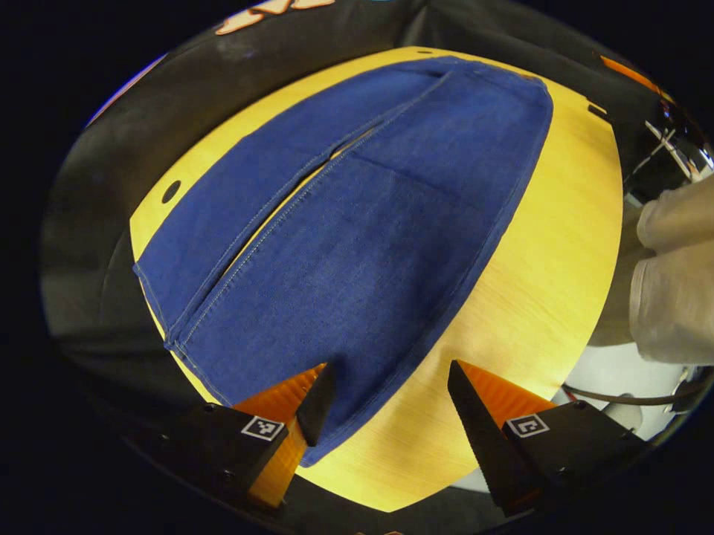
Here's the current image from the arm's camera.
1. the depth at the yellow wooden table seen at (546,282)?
13.6 centimeters
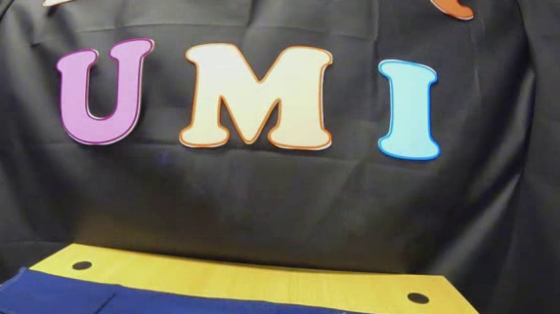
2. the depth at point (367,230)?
71.6 centimeters
